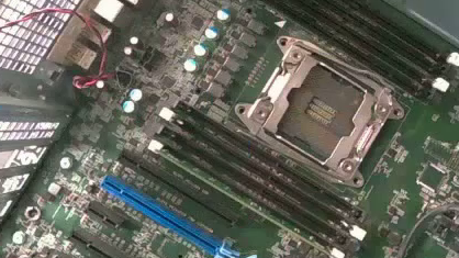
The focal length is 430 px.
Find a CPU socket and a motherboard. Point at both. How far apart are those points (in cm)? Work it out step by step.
CPU socket: at (321, 110), depth ≈ 30.3 cm
Motherboard: at (279, 119), depth ≈ 30.0 cm
Difference in the image plane ≈ 3.0 cm
Depth difference = 30.3 - 30.0 = 0.3 cm
Straight-line distance = √(difference in the image plane² + depth difference²) = √(3.0² + 0.3²) = 3.0 cm
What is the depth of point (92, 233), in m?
0.291
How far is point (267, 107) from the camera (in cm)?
30.0
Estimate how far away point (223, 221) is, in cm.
29.7
